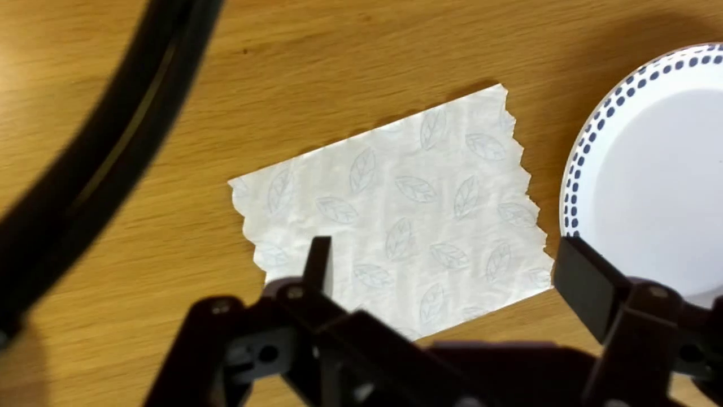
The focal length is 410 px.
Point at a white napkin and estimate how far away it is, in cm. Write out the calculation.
Location: (401, 208)
Edge pixels: (265, 280), (528, 186)
Size in pixels = √((528 − 265)² + (280 − 186)²) = 279 px
Real size ≈ 24.4 cm
Distance from the camera = focal length × real size / size in pixels = 410 × 24.4 / 279 = 35.9 cm
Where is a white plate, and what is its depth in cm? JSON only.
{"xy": [666, 187], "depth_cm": 37.7}
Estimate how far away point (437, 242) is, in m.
0.368
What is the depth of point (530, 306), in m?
0.386
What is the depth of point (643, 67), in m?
0.343
